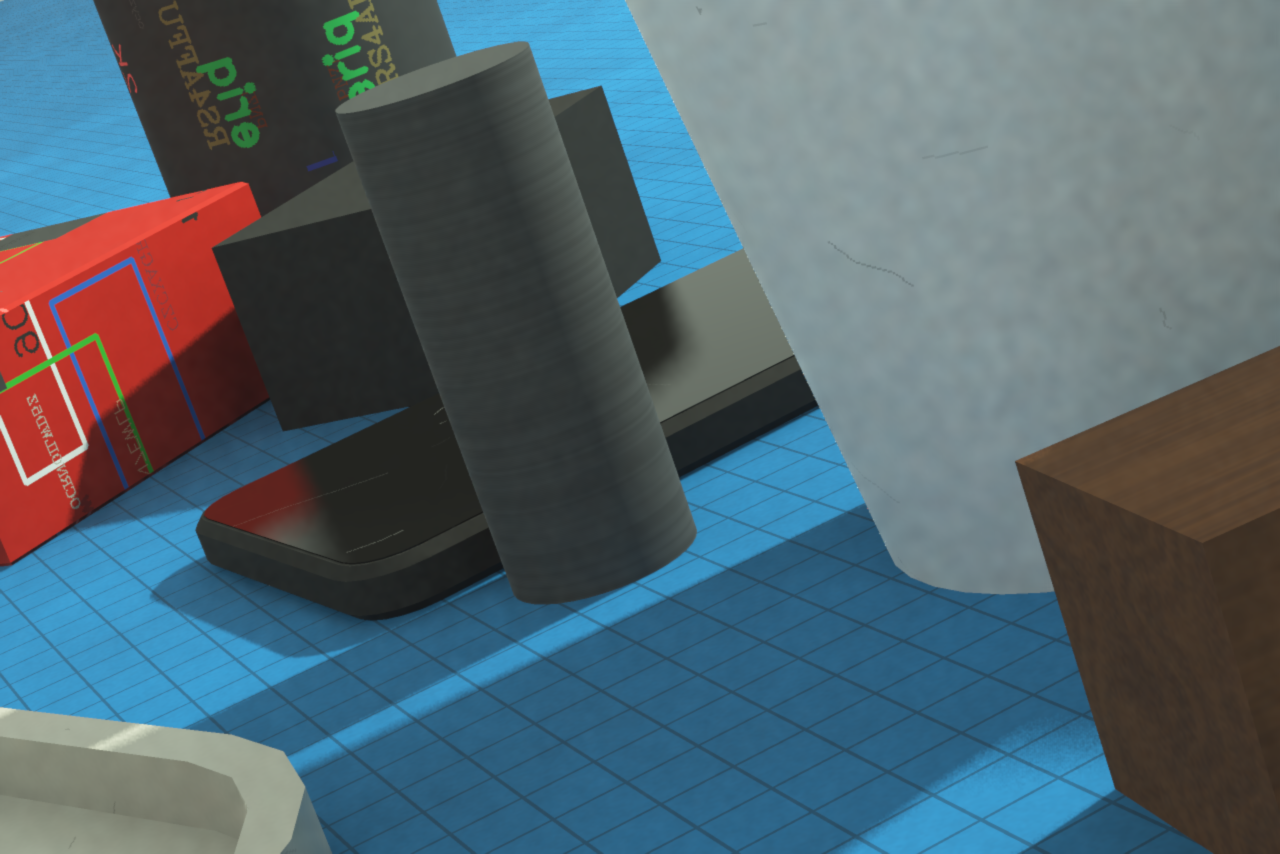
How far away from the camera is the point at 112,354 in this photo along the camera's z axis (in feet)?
1.476

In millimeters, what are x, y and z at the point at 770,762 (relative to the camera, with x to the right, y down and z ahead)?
(13, 33, 255)

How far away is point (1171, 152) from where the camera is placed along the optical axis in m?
0.251

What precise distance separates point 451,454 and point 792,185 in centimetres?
12.0

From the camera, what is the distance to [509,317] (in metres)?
0.309

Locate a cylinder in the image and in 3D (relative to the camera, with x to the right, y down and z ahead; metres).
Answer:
(520, 323), at (-0.014, -0.012, 0.309)

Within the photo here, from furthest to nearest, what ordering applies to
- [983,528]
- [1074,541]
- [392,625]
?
1. [392,625]
2. [983,528]
3. [1074,541]

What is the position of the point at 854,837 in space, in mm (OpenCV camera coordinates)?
(20, 37, 234)

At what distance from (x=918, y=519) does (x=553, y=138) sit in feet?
0.224

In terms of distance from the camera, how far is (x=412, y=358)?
43.7cm

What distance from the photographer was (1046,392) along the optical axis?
0.856ft

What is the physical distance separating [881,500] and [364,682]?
0.072 metres

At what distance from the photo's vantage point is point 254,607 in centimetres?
36.1

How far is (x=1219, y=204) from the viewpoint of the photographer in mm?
254

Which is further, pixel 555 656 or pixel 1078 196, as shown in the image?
pixel 555 656

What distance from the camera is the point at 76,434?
44.1 centimetres

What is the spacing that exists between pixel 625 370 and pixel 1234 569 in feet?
0.451

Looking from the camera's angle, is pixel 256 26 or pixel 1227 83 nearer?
pixel 1227 83
